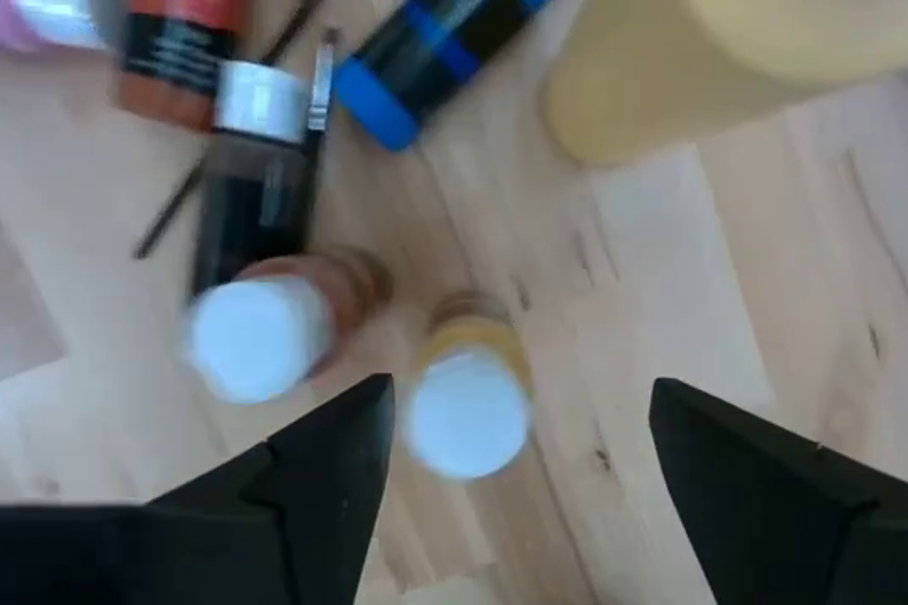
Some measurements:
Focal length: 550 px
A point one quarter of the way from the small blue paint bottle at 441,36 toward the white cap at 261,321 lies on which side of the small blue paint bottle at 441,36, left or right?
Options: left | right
left
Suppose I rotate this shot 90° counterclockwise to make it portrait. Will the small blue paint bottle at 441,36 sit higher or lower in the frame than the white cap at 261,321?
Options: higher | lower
higher
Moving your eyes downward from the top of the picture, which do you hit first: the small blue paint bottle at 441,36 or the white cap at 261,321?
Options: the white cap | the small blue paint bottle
the small blue paint bottle
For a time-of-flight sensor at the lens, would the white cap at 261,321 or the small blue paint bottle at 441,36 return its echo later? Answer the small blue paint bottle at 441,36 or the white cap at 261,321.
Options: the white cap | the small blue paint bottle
the small blue paint bottle
